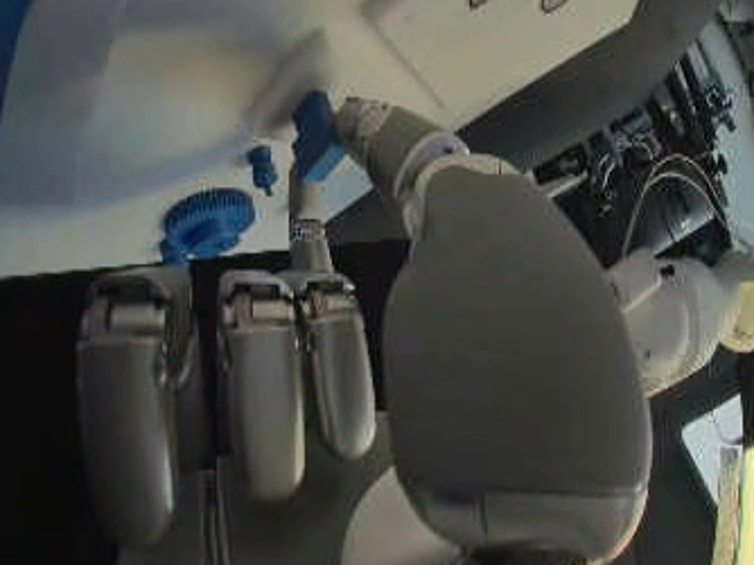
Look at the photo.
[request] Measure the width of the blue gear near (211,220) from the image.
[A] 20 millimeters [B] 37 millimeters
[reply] [B]
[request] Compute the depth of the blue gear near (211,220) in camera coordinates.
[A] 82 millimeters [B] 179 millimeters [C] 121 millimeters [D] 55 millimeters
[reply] [B]
